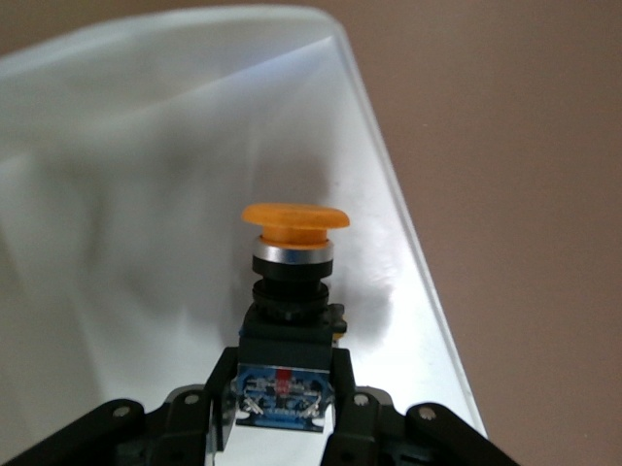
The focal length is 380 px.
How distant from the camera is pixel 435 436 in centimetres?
9.9

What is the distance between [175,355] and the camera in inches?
6.91

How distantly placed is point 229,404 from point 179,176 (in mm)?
100

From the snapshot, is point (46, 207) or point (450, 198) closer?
point (46, 207)

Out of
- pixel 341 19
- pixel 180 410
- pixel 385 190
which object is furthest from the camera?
pixel 341 19

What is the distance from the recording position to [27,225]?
6.76 inches

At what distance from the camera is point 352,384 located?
0.419 feet

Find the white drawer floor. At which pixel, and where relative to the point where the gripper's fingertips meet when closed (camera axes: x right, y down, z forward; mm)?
(146,194), offset (-66, -78, 8)

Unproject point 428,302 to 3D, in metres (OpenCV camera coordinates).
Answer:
(0.052, 0.031, 0.170)

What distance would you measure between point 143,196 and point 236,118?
0.056m

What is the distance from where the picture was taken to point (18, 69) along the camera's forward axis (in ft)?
0.394

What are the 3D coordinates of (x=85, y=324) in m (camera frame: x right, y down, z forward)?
(-0.107, 0.042, 0.174)

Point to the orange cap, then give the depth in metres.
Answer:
(295, 221), 0.127 metres

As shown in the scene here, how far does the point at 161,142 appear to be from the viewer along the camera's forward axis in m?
0.170

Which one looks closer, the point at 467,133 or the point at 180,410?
the point at 180,410

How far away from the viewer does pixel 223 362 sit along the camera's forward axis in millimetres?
143

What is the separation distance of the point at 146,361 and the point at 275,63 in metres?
0.150

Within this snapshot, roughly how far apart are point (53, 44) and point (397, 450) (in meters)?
0.162

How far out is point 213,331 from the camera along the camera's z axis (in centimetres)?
17.5
